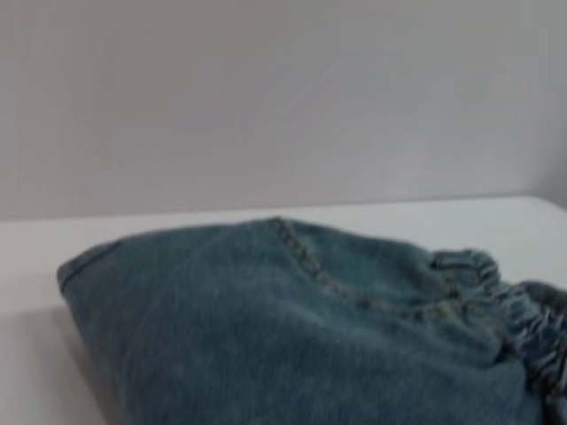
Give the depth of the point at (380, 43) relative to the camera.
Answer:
~428mm
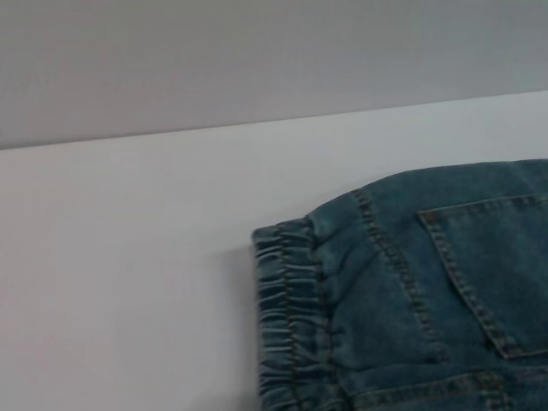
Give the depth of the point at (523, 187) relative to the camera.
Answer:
~398mm
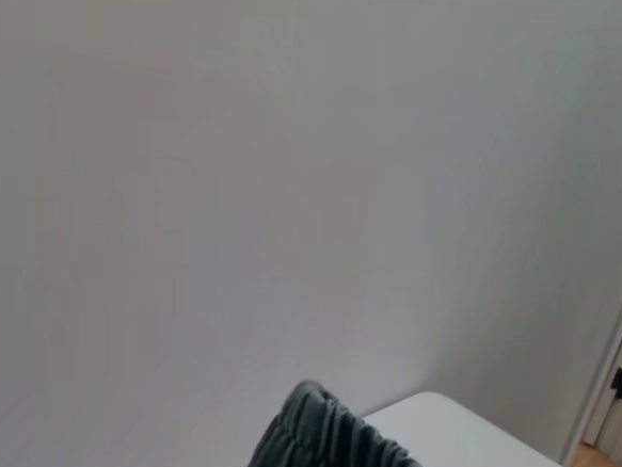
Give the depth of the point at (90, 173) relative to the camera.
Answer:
~355mm
